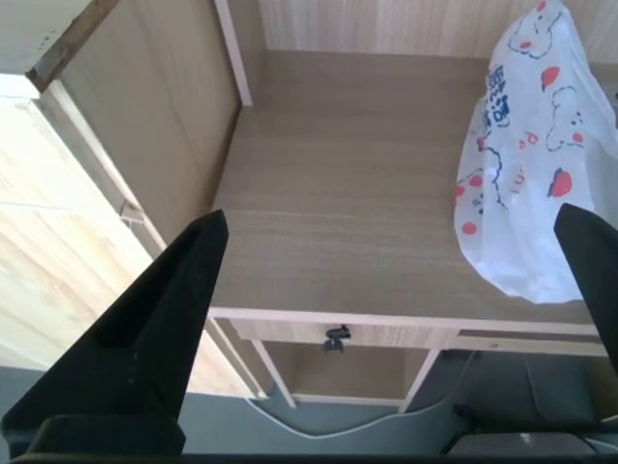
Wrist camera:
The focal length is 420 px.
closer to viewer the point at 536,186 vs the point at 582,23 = point at 536,186
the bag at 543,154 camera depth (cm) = 41.6
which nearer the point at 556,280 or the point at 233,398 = point at 556,280
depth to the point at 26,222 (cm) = 46.1
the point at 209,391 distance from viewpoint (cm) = 102.5
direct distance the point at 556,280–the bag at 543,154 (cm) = 12.8
